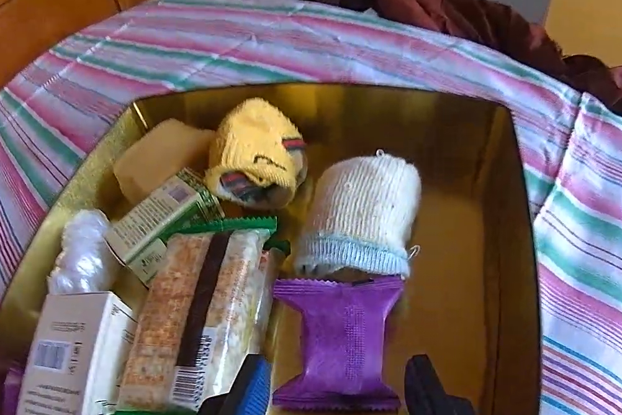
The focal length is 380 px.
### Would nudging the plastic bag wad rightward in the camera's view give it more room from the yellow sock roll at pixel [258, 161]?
no

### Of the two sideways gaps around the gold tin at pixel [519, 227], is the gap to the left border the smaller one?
no

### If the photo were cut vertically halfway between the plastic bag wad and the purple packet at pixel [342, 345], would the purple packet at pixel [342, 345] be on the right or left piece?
right

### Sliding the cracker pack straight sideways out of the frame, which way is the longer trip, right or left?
right

